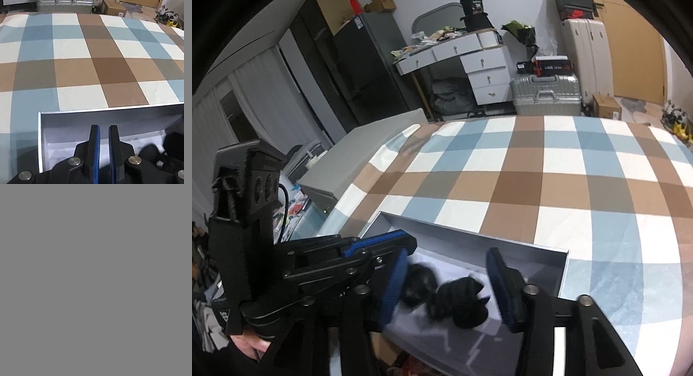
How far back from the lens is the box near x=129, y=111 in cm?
approximately 13.7 cm
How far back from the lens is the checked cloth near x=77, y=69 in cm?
approximately 24.7 cm
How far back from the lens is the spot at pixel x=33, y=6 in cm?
approximately 131.4 cm
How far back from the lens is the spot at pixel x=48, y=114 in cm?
approximately 11.8 cm
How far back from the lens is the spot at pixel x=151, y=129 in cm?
approximately 18.0 cm
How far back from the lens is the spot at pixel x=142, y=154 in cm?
approximately 14.0 cm
